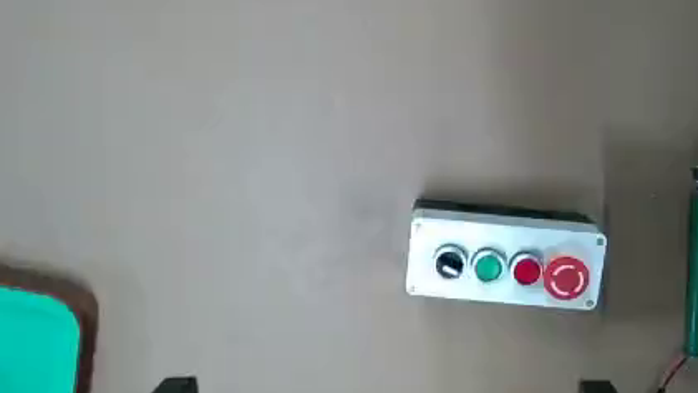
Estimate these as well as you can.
> Quick one: lateral offset from the jaws to the control box seen at (506, 269)?
A) 7.0 centimeters to the left
B) 7.0 centimeters to the right
B
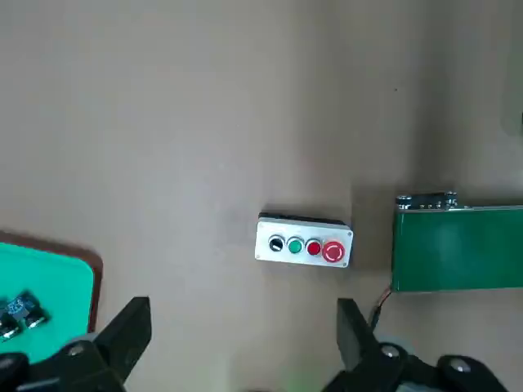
> Quick one: lateral offset from the jaws to the control box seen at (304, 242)?
A) 7.5 centimeters to the right
B) 7.5 centimeters to the left
A
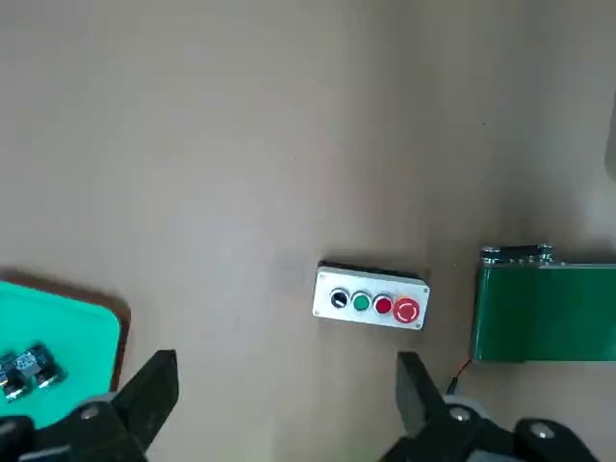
> Quick one: lateral offset from the jaws to the grey control box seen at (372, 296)?
A) 9.5 centimeters to the left
B) 9.5 centimeters to the right
B
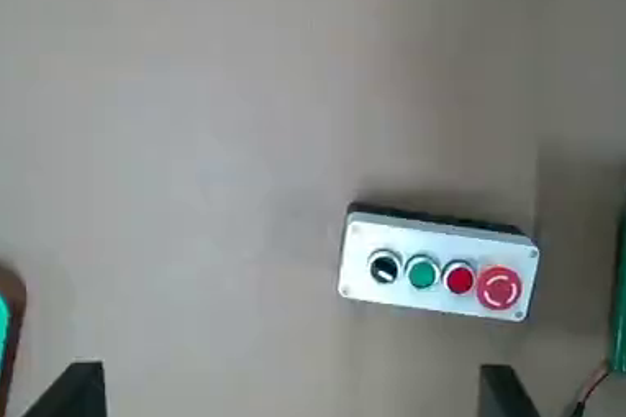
> Quick one: lateral offset from the jaws to the control box seen at (441, 265)?
A) 9.8 centimeters to the left
B) 9.8 centimeters to the right
B
